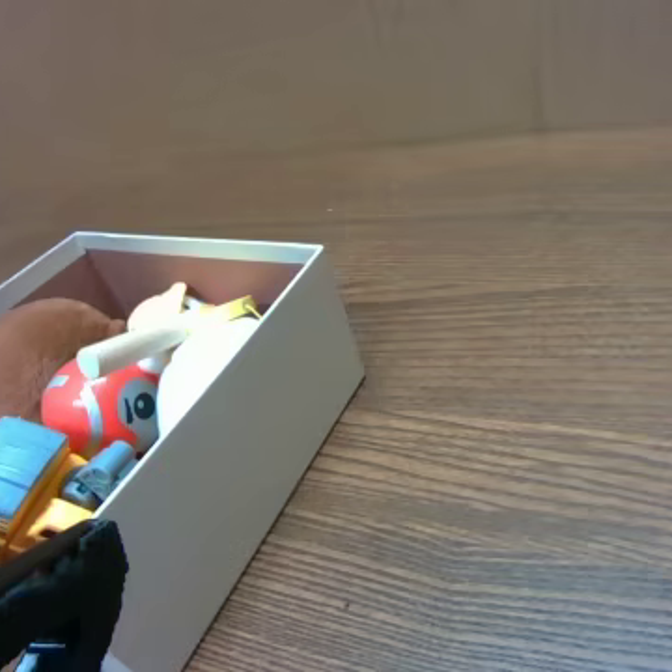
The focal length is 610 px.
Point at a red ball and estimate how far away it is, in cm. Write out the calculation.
Location: (99, 411)
Edge pixels: (42, 409), (155, 409)
Size in the image = 155 - 42 = 113 px
True size: about 5.3 cm
Depth = focal length * true size / size in the image = 610 * 5.3 / 113 = 28.6 cm
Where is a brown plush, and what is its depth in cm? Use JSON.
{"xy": [0, 370], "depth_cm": 30.6}
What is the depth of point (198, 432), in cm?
23.7
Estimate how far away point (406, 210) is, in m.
0.519
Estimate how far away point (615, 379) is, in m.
0.326
